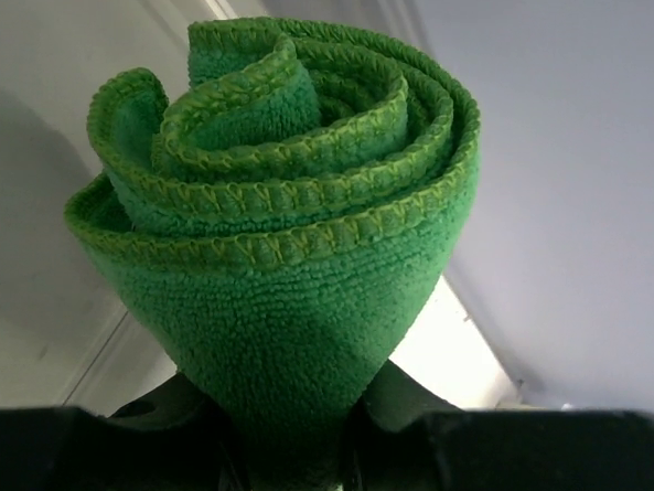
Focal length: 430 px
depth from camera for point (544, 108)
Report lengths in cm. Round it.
I'd estimate 24 cm.

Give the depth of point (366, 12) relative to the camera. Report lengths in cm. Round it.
24 cm, roughly.

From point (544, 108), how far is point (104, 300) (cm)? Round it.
About 26 cm.

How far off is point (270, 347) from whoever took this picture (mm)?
Maybe 67 mm.

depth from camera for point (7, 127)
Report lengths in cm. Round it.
The camera is 17 cm from point (7, 127).

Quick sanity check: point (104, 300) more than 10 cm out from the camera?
Yes.

